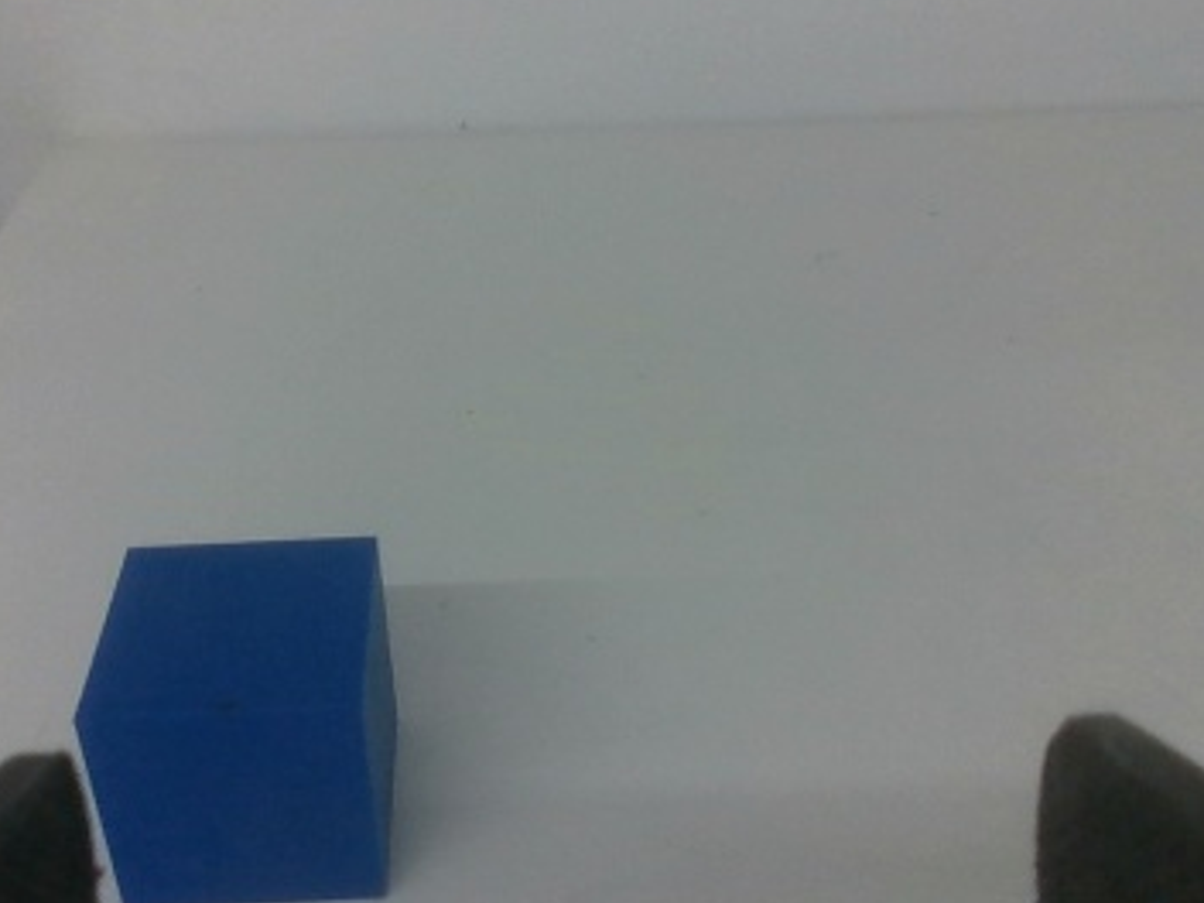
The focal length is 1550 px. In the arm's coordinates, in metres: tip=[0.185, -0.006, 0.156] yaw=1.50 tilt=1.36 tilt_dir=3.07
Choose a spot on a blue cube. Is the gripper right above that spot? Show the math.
Blue cube: pixel (244, 720)
Spot straight below the gripper: below the image
Gap right in the image: about -0.054 m
Gap up in the image: about 0.117 m
Image right, in the arm's axes = (cos(yaw), sin(yaw)) = (cos(1.50), sin(1.50)) = (0.071, 0.997)
Image up, in the arm's axes = (-sin(yaw), cos(yaw)) = (-0.997, 0.071)
Move = gap right * image right + gap up * image up = -0.054 * (0.071, 0.997) + 0.117 * (-0.997, 0.071) = (-0.120, -0.046) m
Goal = tip + move = (0.185, -0.006) + (-0.120, -0.046) = (0.065, -0.052) m
Length of the move = sqrt((-0.120)^2 + (-0.046)^2) = 0.129 m
Lined up (within 0.02 m)? 0.129 >= 0.02, so no
